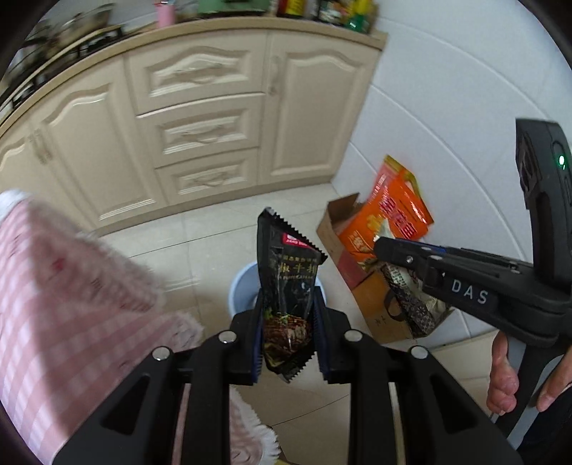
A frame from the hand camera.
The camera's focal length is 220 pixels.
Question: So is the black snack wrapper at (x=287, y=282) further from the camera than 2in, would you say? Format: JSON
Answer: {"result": true}

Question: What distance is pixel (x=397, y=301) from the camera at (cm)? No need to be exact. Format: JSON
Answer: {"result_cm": 56}

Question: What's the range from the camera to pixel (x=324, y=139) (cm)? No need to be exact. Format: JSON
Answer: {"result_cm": 87}

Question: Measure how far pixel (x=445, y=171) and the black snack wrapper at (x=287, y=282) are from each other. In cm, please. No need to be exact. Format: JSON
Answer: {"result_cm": 66}

